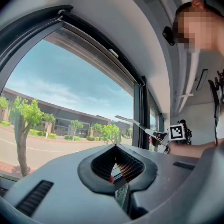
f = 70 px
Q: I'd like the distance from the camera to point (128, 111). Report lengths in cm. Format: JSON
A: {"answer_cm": 55.4}
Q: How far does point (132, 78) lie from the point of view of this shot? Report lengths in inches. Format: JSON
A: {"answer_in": 24.5}
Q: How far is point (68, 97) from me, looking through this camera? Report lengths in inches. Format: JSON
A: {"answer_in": 10.2}
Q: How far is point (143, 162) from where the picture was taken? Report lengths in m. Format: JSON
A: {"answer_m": 0.054}
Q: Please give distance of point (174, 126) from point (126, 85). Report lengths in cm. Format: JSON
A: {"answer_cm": 49.7}
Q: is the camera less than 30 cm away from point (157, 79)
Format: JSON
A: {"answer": false}
